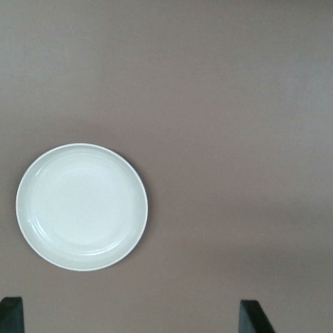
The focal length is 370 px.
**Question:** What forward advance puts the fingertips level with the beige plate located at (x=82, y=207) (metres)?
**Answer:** Still 0.408 m.

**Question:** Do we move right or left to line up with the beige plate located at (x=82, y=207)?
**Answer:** Left, as far as I can tell.

